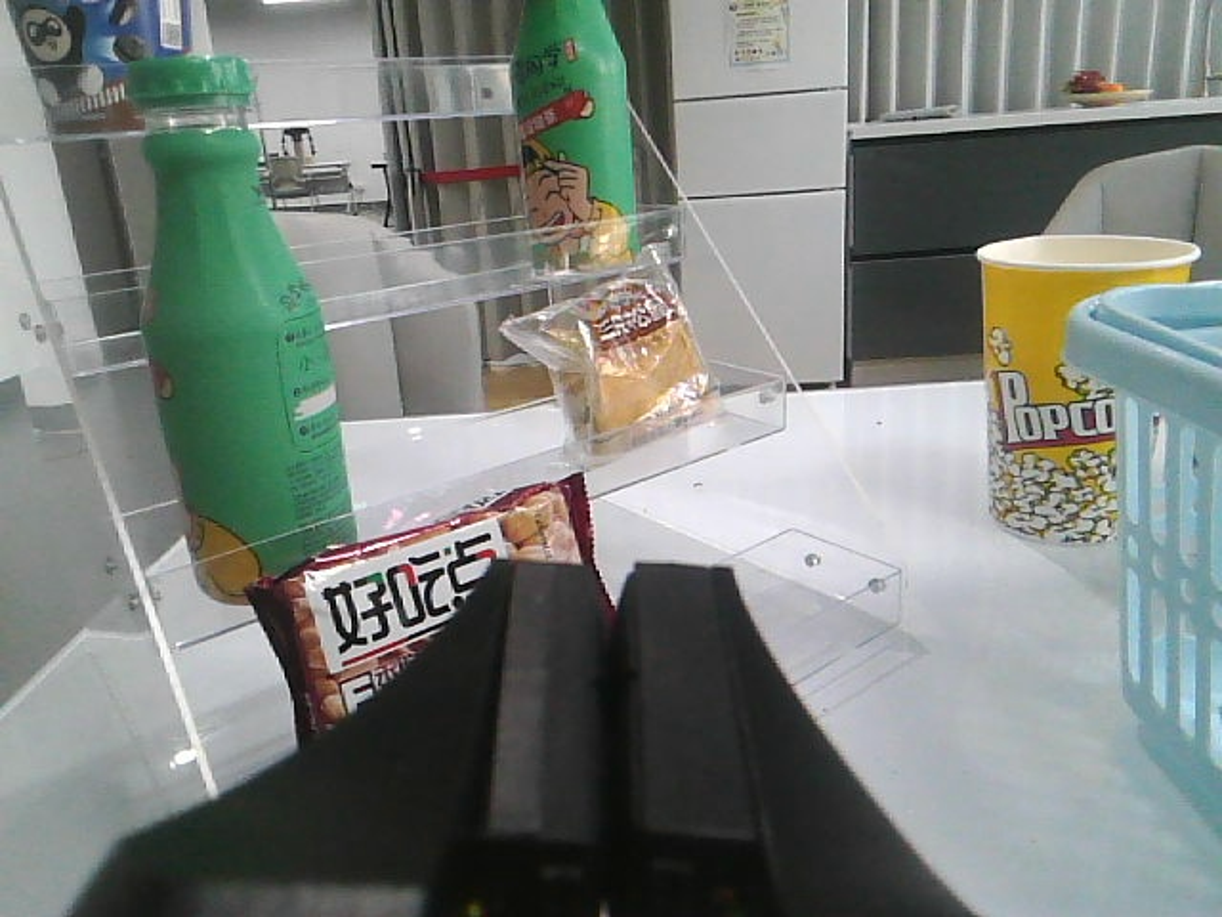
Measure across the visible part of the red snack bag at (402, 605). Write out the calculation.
Physical span: about 13.5 cm
Opposite edges: (280, 661), (588, 521)
Span in the image = sqrt((588 - 280)^2 + (661 - 521)^2) = 338 px
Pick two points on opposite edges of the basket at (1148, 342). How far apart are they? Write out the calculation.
Physical span: about 19.2 cm
Opposite edges: (1143, 287), (1143, 740)
Span in the image = 740 - 287 = 453 px
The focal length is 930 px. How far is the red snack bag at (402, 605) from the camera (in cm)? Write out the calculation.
Depth = focal length * physical span / span in the image = 930 * 13.5 / 338 = 37.1 cm
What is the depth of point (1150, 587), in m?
0.377
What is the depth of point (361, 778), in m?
0.073
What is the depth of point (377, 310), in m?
0.455
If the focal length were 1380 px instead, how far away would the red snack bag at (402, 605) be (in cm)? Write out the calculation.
Depth = focal length * physical span / span in the image = 1380 * 13.5 / 338 = 55.1 cm
